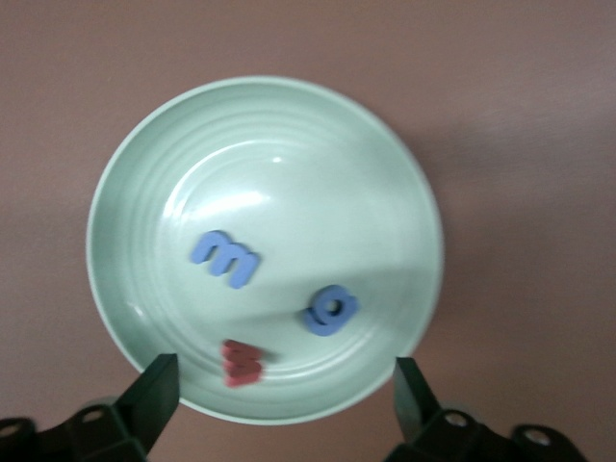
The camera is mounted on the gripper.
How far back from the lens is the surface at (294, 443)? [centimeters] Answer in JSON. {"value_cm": 25.6}
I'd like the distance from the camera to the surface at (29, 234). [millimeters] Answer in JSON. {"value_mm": 238}
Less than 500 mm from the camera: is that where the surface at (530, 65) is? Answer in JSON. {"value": true}
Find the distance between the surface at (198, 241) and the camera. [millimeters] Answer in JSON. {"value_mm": 226}
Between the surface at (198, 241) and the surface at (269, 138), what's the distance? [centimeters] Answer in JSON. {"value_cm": 7.5}
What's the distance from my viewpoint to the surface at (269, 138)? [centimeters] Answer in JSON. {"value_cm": 21.8}
